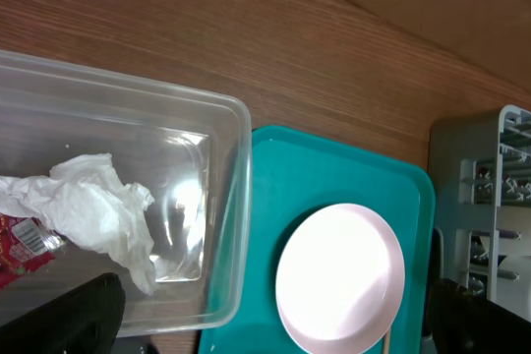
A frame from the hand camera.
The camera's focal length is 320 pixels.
1. Is the teal tray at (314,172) less than 62 cm from where the fingers end? Reply YES or NO.
YES
2. The distance from the gripper fingertips to the tissue is what? Reply in plain English.
Around 22.7 cm, I'd say.
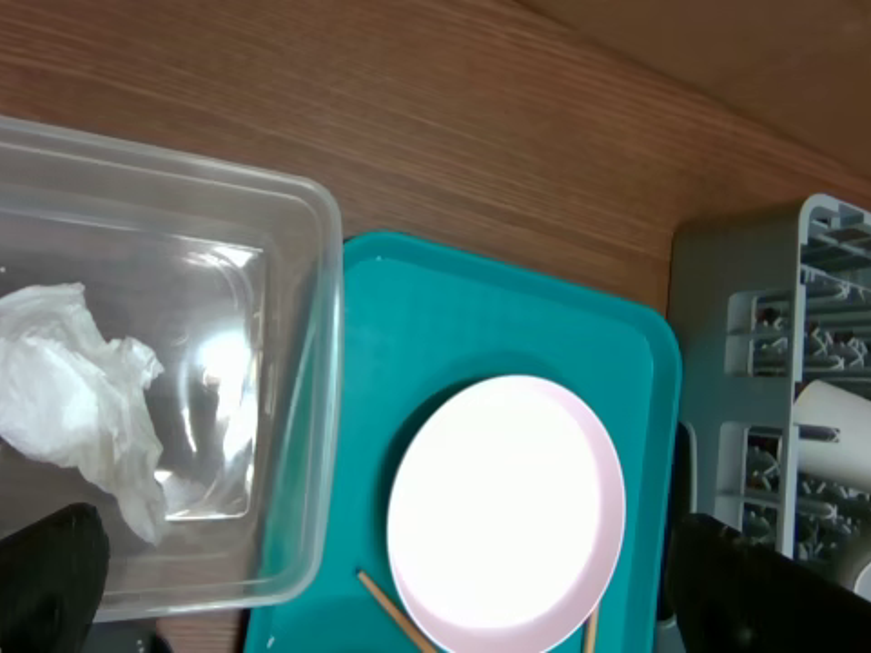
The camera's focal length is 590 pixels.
3. Is the teal tray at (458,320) less than 70 cm from where the fingers end? Reply YES or NO.
YES
4. The distance from the gripper fingertips to the tissue is what? Reply in plain English.
Around 22.7 cm, I'd say.
